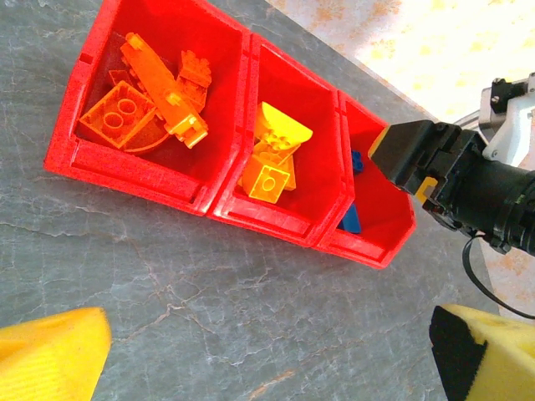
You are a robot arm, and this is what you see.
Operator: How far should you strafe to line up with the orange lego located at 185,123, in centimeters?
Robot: Left by 6 centimeters
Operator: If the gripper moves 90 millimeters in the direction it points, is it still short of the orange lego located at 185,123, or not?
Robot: Yes
